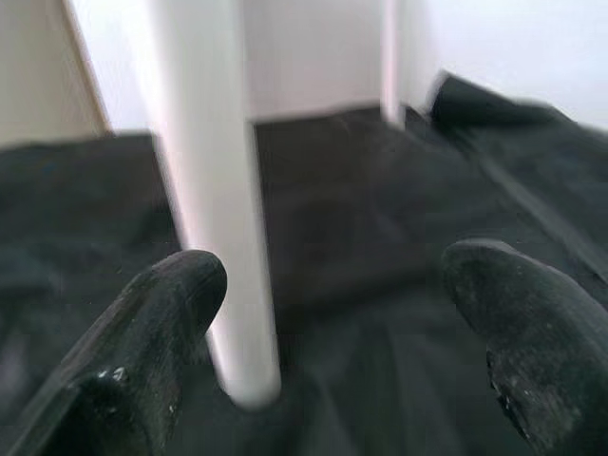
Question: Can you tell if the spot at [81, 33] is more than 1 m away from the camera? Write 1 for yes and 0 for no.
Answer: 0

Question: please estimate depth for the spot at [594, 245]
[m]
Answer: 0.237 m or so.

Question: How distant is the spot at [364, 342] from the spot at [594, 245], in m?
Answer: Roughly 0.166 m.

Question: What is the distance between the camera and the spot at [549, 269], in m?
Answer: 0.073 m or so.

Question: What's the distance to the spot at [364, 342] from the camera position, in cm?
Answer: I'd estimate 18.0 cm.

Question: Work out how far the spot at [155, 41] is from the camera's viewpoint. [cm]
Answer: 10.6 cm or so.

